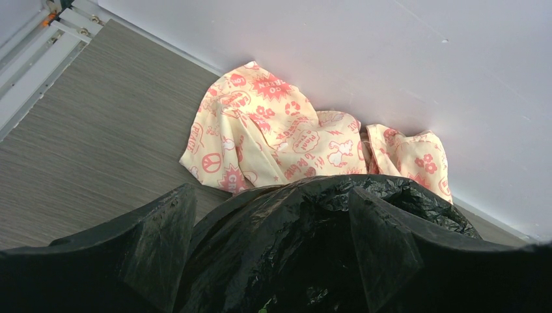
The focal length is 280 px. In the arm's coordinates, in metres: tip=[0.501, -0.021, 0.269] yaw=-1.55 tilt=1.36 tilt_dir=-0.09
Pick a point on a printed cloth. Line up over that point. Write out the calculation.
Printed cloth: pixel (263, 141)
Where the gripper would land: (185, 251)
Gap right in the image ≈ 0.073 m
Gap up in the image ≈ 0.140 m
Image right, in the arm's axes = (cos(yaw), sin(yaw)) = (cos(-1.55), sin(-1.55)) = (0.021, -1.000)
Image up, in the arm's axes = (-sin(yaw), cos(yaw)) = (1.000, 0.021)
Move = gap right × image right + gap up × image up = 0.073 × (0.021, -1.000) + 0.140 × (1.000, 0.021) = (0.142, -0.070) m
Target = tip + move = (0.501, -0.021) + (0.142, -0.070) = (0.643, -0.091) m
Length of the move = √(0.142² + (-0.070)²) = 0.158 m
Lined up before the move (within 0.02 m)? 0.158 ≥ 0.02, so no
